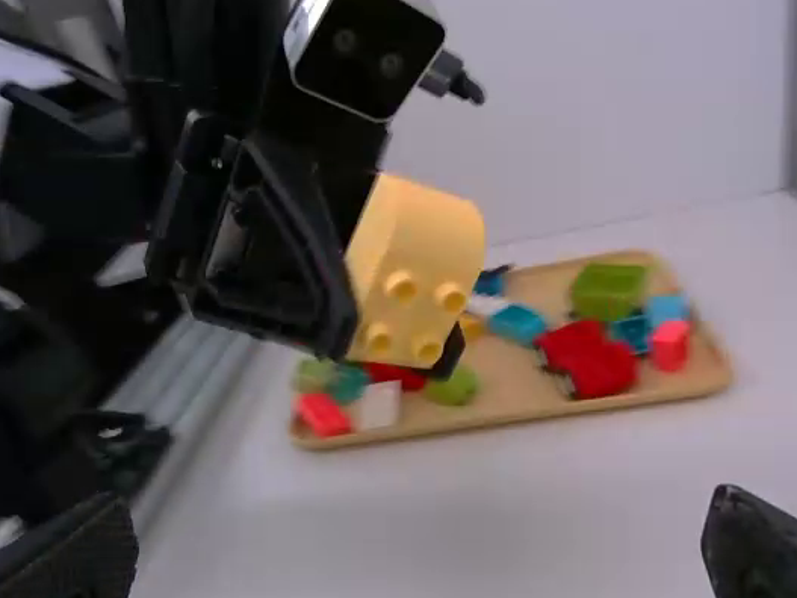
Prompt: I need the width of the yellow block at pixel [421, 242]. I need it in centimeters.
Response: The yellow block at pixel [421, 242]: about 3.5 cm.

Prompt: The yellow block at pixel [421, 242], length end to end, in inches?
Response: around 1.9 in

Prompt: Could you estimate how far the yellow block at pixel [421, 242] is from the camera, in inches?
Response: The depth is 6.1 in.

